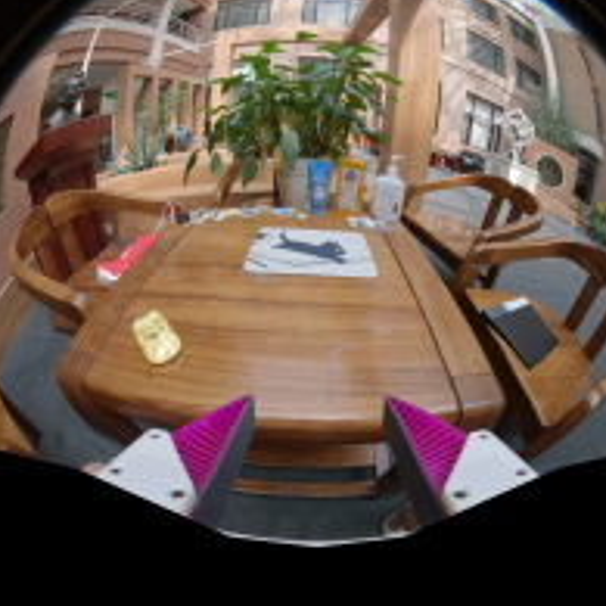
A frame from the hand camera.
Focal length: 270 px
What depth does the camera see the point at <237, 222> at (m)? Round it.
0.70
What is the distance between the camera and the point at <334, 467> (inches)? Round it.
24
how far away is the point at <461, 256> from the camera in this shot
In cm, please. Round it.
96
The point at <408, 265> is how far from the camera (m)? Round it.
0.54
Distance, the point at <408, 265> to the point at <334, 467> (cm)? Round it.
54
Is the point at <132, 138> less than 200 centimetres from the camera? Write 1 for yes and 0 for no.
0
